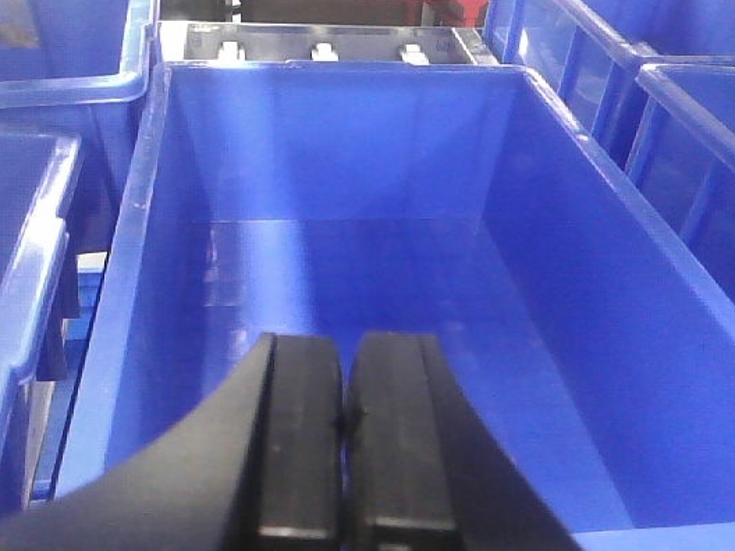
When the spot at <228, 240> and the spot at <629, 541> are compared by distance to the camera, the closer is the spot at <629, 541>.
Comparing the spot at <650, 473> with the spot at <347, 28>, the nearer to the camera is the spot at <650, 473>.
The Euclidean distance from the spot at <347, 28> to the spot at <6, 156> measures 0.753 m.
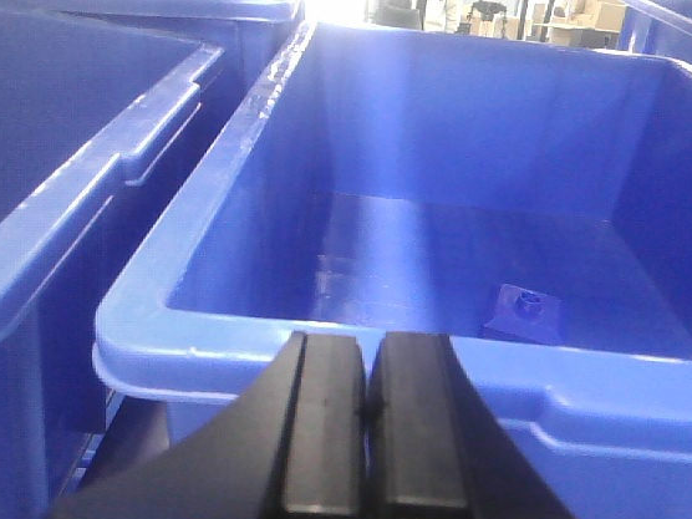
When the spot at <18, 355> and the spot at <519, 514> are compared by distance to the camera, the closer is the spot at <519, 514>.
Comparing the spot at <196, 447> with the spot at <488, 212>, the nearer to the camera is the spot at <196, 447>.
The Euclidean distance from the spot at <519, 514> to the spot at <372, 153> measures 0.550 m.
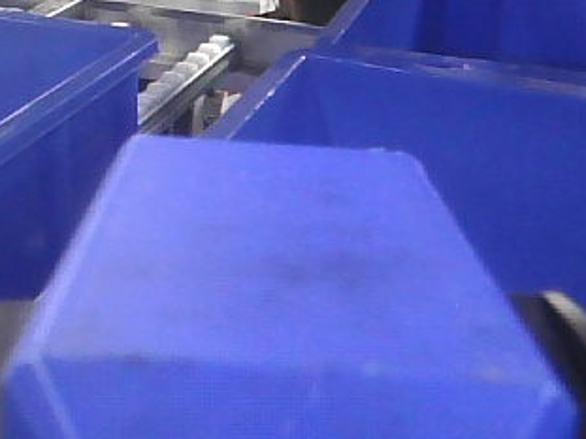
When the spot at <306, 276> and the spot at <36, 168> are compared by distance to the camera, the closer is the spot at <306, 276>.
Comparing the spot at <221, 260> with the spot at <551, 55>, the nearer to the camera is the spot at <221, 260>.
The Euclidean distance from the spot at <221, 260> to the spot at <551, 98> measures 0.575 m.
